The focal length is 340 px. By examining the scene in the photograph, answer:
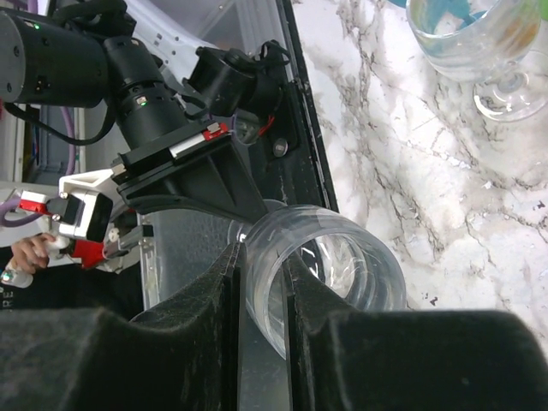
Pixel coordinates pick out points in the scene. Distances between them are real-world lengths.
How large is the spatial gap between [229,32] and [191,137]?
489 mm

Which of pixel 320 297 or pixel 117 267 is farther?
pixel 117 267

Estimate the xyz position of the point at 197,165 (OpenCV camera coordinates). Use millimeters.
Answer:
(-65, -35, 276)

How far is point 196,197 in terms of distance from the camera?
27.8 centimetres

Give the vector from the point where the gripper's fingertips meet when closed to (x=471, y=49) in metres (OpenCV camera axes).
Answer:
(0.125, -0.116, 0.053)

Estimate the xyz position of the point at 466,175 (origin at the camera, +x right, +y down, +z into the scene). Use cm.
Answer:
(19.7, -3.3, 34.5)

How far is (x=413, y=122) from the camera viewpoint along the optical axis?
38.8cm

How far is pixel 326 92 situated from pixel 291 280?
16.98 inches

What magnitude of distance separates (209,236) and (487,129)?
1.623ft

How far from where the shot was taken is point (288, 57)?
1.767ft

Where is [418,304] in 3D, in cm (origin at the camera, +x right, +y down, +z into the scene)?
(15.8, 10.7, 37.1)

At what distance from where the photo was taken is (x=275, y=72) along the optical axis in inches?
21.44

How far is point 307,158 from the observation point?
0.498 m

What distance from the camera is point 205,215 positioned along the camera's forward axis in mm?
674

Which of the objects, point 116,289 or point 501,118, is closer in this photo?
point 501,118

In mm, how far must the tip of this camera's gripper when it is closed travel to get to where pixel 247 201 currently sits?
143

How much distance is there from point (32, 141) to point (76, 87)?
6.653 ft

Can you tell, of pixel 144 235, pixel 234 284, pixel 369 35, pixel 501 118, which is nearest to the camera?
pixel 234 284

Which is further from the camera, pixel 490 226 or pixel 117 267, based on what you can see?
pixel 117 267

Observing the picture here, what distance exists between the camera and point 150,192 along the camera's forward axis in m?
0.268

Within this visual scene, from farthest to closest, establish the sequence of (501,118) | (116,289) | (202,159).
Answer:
(116,289) → (501,118) → (202,159)

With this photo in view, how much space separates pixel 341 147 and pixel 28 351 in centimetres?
45.2

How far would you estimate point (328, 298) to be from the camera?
0.276ft

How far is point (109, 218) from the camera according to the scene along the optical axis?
29.5cm

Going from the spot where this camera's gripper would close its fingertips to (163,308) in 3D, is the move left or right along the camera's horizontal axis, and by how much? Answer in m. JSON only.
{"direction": "left", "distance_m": 0.021}

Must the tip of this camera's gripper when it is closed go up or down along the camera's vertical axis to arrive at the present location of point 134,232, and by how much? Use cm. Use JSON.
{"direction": "down", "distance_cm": 4.3}

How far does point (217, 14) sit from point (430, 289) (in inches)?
26.05
